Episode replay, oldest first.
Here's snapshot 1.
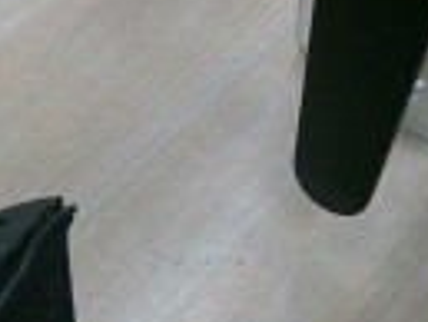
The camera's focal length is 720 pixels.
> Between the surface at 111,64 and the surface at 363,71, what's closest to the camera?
surface at 363,71
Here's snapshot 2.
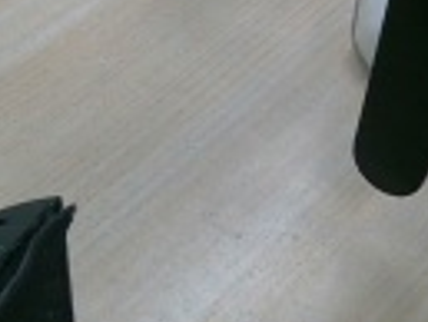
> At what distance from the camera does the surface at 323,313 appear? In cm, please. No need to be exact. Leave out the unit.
14
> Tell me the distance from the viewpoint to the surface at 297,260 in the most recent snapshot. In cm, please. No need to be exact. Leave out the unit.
15
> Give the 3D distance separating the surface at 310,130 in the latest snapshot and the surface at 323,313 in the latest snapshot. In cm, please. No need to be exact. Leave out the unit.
5
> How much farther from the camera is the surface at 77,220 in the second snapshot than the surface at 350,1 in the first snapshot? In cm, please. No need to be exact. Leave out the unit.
6
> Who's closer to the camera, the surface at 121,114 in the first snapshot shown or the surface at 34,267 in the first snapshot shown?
surface at 34,267 in the first snapshot shown
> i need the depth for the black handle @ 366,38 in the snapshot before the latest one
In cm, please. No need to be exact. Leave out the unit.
10
